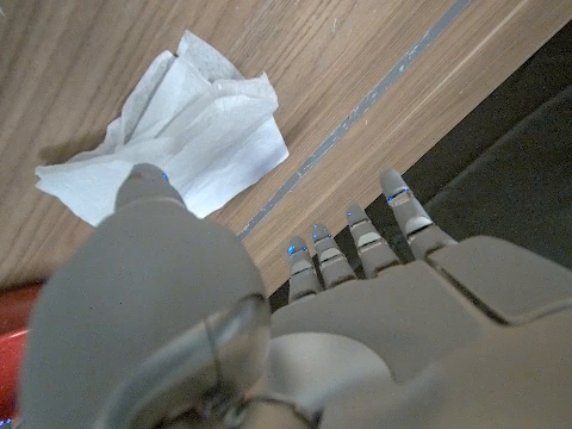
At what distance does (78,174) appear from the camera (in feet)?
0.586

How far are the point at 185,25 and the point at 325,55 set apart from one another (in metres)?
0.110

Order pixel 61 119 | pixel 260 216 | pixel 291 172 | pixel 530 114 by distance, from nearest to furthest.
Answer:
pixel 61 119 → pixel 291 172 → pixel 260 216 → pixel 530 114

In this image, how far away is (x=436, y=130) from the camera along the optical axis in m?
0.440

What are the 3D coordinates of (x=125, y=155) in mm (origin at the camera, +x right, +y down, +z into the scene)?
(-105, -36, 188)

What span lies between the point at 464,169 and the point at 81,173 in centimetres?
51.7

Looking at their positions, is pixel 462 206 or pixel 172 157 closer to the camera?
pixel 172 157

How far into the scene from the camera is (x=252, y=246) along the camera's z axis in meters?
0.387

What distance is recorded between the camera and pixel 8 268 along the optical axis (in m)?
0.211

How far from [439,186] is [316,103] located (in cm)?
33.1

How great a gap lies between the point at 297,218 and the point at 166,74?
0.872 ft

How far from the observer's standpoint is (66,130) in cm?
16.4

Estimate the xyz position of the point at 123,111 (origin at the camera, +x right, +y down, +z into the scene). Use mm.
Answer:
(-97, -57, 171)

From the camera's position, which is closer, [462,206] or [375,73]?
[375,73]

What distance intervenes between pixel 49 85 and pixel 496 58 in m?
0.508

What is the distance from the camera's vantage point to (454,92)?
37.6 centimetres

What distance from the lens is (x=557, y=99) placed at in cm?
38.6

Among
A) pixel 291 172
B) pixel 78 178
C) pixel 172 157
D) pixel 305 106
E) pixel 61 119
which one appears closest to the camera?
pixel 61 119

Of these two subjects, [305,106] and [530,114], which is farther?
[530,114]

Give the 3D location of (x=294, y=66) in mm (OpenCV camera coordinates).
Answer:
(8, -106, 209)

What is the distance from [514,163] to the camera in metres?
0.403

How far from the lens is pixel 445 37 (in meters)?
0.277

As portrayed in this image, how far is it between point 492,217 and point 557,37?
0.292m
